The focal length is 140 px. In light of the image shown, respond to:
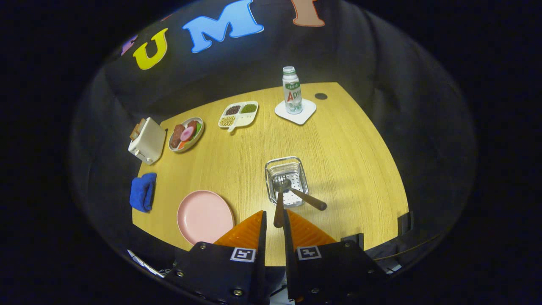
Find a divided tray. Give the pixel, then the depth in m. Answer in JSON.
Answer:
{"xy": [239, 114], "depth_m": 0.525}

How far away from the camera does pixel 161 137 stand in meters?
0.528

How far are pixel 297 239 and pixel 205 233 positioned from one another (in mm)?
335

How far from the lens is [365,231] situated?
0.227 meters

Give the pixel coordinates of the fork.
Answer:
(279,198)

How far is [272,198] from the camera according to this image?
27.8 centimetres

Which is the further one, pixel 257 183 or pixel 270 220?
pixel 257 183

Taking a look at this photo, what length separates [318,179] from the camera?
332 millimetres

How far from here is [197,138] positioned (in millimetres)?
484

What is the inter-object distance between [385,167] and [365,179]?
8.8 cm

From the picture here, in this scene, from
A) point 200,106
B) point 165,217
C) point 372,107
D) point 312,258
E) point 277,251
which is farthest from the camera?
point 200,106

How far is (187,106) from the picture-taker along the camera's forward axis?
684 mm

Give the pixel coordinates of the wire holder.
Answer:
(296, 184)

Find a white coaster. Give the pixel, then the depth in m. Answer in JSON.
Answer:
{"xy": [300, 117], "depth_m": 0.459}

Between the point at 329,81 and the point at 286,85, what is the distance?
1.300 ft

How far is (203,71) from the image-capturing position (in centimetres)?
49.2

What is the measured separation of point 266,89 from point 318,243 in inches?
29.02

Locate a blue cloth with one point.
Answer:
(143, 191)

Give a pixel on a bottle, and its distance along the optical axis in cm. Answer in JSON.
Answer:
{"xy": [292, 90], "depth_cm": 38.8}

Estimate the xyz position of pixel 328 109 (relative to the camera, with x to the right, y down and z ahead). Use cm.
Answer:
(20.6, -20.9, 46.7)

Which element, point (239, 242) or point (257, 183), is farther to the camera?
point (257, 183)

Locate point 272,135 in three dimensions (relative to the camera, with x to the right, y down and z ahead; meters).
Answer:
(-0.004, -0.085, 0.445)

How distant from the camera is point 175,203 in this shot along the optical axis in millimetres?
359
